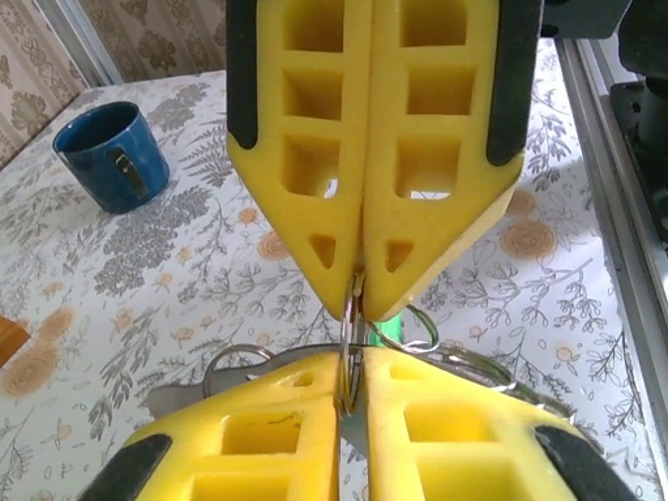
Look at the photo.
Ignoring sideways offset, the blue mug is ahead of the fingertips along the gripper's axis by 37 cm.
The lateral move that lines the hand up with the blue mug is 22 cm to the left.
